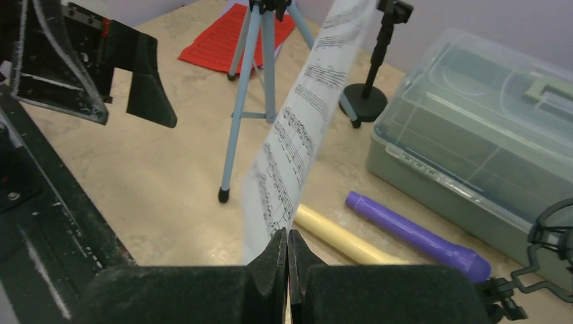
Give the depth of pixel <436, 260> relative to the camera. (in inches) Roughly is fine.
18 inches

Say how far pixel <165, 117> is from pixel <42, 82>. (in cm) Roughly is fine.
12 centimetres

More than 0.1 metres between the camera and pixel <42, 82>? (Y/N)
Y

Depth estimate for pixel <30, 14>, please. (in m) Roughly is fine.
0.24 metres

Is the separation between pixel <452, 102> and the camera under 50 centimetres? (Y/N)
Y

